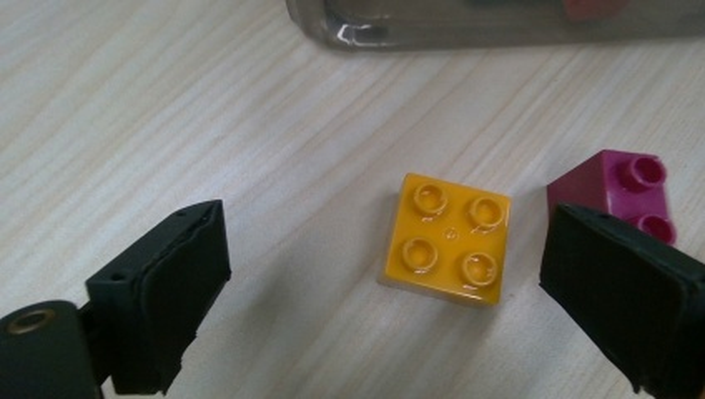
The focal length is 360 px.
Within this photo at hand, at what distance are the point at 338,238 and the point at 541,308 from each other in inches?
2.70

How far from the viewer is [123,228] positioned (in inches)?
4.71

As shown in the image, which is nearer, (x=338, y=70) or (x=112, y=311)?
(x=112, y=311)

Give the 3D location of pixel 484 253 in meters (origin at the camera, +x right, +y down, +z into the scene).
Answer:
(0.037, 0.015, 0.100)

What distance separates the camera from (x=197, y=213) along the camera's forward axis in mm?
84

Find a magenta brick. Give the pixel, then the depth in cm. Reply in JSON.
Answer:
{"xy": [621, 183], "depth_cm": 9.6}

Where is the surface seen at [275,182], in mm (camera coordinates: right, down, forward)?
(-27, -6, 126)

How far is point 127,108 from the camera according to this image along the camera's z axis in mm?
134

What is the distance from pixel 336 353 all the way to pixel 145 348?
0.060m

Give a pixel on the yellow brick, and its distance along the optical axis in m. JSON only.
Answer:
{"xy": [448, 240], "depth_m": 0.103}

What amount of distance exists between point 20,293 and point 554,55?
208 mm

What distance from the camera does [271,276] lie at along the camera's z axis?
116 millimetres

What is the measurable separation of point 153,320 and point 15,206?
100 mm

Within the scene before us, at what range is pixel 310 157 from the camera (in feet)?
0.423

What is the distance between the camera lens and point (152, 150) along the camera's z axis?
0.422 ft

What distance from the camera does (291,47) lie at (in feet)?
0.472

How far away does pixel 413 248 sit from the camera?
10.2cm

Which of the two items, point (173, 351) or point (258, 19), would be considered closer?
point (173, 351)

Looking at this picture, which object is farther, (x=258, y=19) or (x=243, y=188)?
(x=258, y=19)
